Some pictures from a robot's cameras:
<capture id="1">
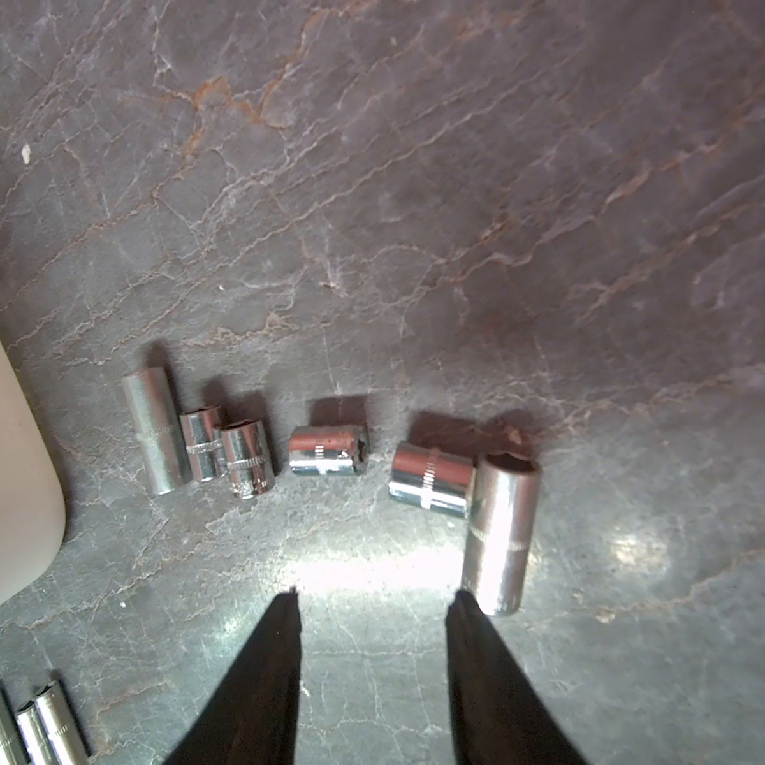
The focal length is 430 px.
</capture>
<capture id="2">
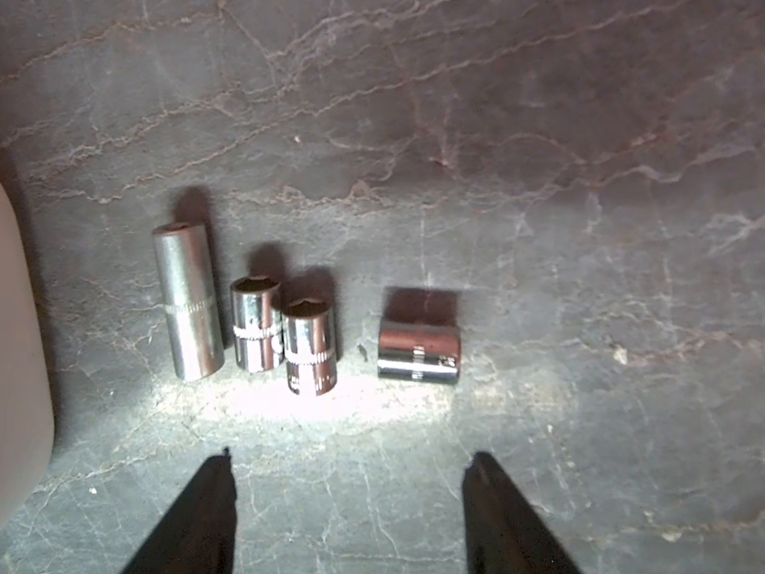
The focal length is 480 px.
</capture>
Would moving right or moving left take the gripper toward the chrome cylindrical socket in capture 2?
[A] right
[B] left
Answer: B
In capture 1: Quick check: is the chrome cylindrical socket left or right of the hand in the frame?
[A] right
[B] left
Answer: A
